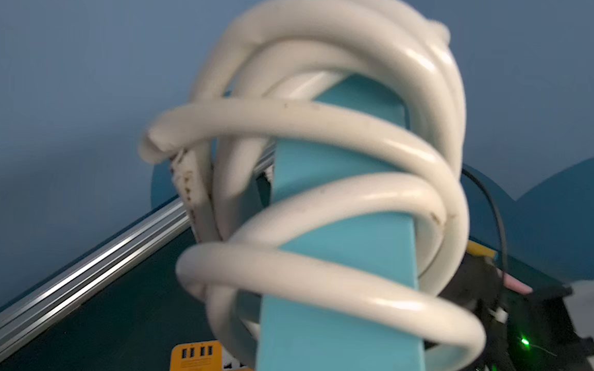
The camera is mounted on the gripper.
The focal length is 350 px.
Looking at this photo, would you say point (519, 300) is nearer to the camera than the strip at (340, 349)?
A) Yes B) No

B

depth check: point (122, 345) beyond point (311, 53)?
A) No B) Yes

B

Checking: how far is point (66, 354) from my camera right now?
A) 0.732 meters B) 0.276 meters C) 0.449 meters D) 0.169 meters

C

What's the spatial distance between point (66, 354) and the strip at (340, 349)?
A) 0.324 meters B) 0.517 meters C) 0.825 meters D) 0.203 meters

B

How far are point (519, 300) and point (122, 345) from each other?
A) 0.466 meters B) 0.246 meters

A

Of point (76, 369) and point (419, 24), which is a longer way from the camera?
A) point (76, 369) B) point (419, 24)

A

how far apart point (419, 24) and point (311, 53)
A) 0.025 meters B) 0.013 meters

A

